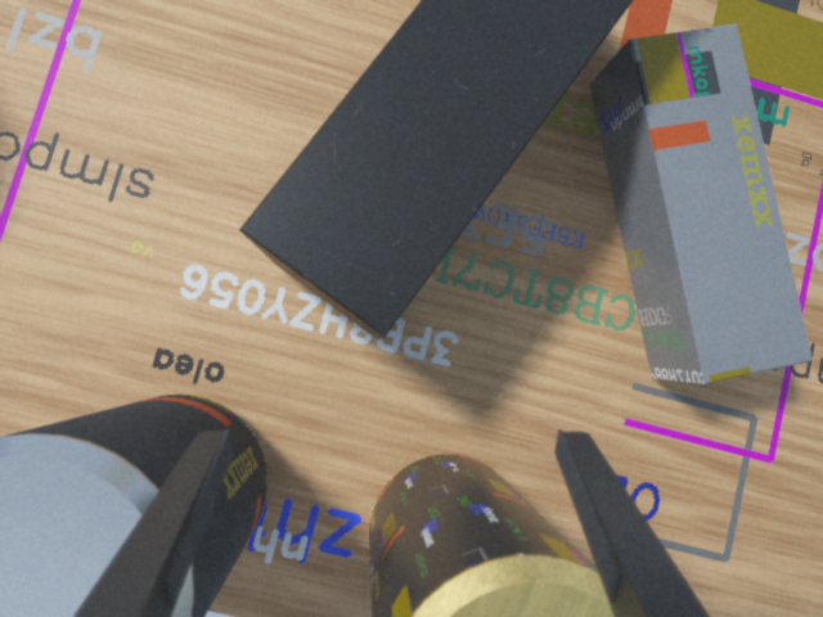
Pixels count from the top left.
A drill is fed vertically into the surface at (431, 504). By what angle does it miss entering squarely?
Around 90 degrees
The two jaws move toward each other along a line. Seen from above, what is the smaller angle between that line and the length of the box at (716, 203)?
Around 79 degrees
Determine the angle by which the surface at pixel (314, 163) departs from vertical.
Around 90 degrees
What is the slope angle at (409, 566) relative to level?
Around 90 degrees
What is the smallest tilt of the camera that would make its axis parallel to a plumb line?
Around 6 degrees
